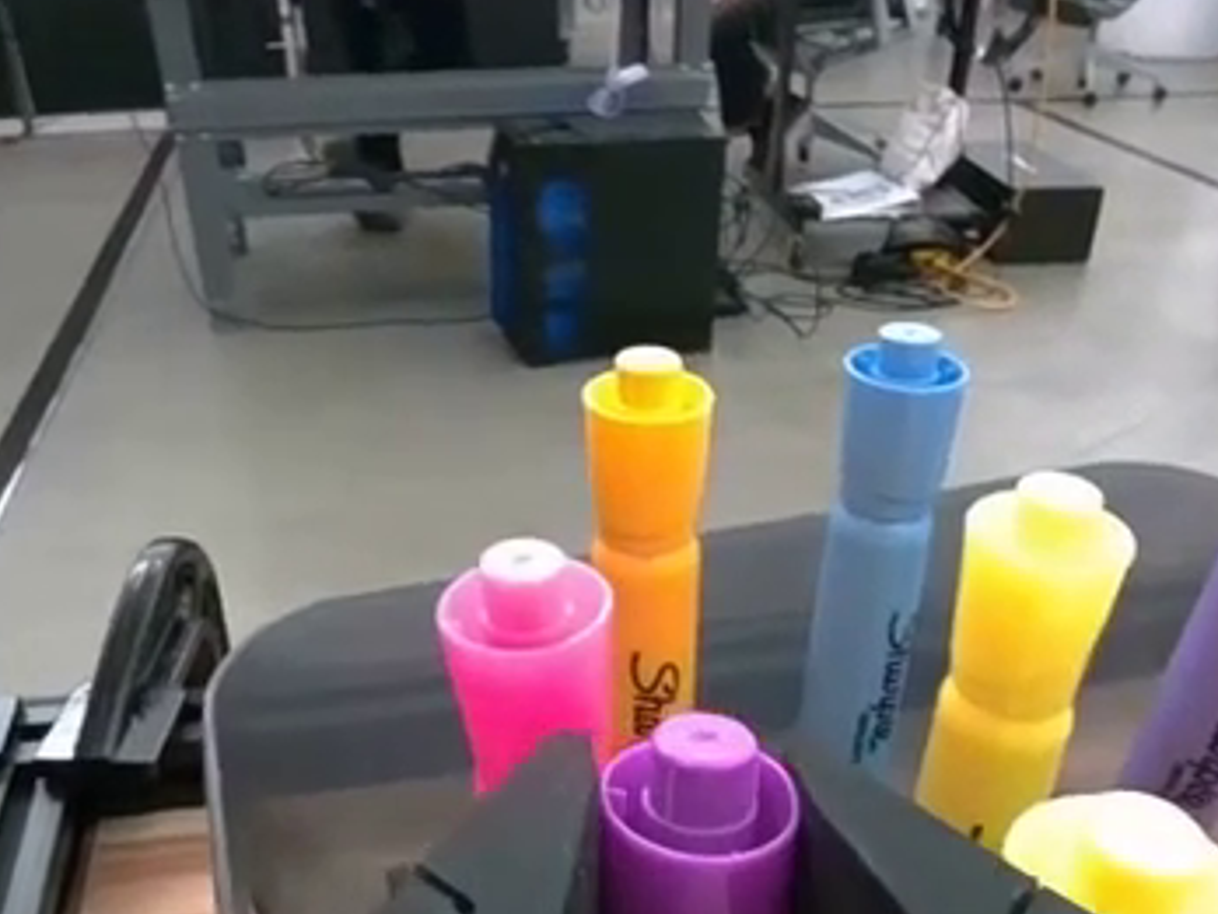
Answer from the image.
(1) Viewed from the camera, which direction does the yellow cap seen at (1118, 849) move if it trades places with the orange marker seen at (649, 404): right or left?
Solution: left
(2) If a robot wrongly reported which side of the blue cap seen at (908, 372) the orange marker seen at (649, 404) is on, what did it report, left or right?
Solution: right
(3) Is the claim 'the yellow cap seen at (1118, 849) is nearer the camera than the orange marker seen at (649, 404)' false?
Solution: no
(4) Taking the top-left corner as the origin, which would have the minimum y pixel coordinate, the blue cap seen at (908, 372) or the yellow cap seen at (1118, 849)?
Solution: the blue cap
